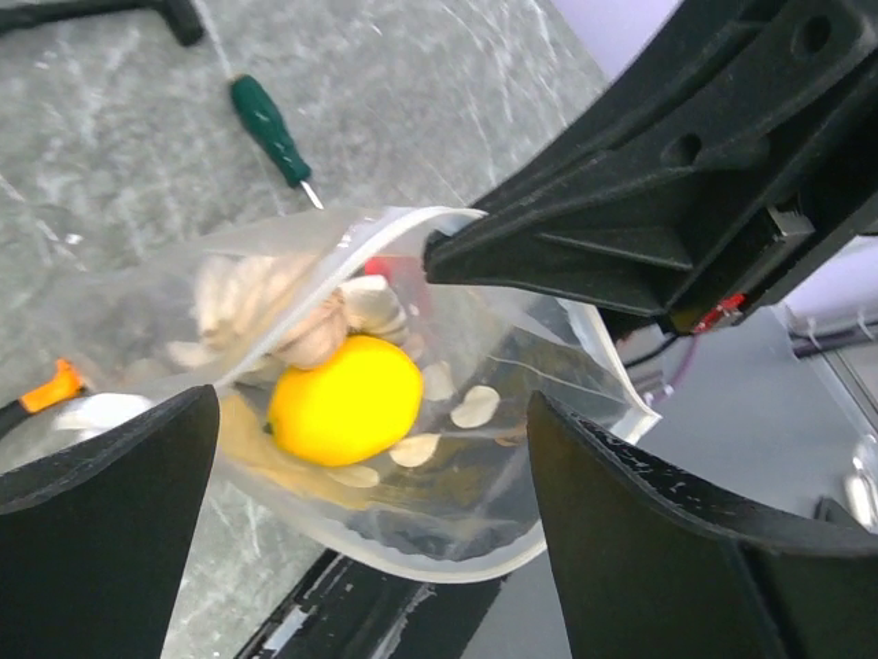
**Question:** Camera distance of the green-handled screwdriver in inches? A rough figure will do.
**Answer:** roughly 17 inches

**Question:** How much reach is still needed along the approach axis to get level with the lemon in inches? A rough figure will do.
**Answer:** roughly 3 inches

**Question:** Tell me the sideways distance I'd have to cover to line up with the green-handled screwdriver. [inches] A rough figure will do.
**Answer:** left by 4 inches

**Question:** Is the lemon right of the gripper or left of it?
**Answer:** left

